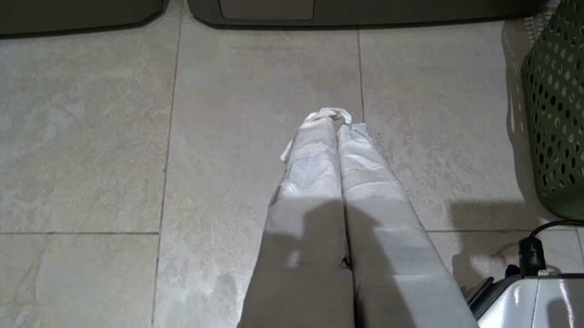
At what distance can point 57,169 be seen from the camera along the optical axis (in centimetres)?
78.1

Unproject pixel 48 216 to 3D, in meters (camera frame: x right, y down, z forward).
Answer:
(-0.394, 0.085, 0.756)

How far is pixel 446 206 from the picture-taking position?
76.8 cm

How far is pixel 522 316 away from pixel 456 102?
45.3 cm

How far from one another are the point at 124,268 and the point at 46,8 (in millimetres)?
456

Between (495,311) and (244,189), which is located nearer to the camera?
(495,311)

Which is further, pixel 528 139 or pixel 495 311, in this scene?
pixel 528 139

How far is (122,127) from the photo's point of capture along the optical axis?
0.810 metres

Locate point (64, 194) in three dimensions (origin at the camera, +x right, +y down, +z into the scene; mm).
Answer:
(-374, 49, 769)

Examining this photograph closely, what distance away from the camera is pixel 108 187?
774 millimetres

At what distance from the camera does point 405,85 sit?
33.19 inches

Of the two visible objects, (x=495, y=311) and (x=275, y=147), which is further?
(x=275, y=147)

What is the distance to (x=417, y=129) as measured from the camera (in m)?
0.813

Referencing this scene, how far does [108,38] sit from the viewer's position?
2.841ft

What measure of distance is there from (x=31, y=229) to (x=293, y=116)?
0.467 metres

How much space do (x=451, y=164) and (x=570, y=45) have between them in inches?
9.81

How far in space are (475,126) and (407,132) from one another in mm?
121

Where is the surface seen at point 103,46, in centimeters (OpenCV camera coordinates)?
(-34.8, -21.8, 86.1)

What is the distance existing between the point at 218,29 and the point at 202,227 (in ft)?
1.251

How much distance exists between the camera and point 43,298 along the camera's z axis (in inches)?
28.18

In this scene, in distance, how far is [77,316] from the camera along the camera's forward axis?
27.88 inches
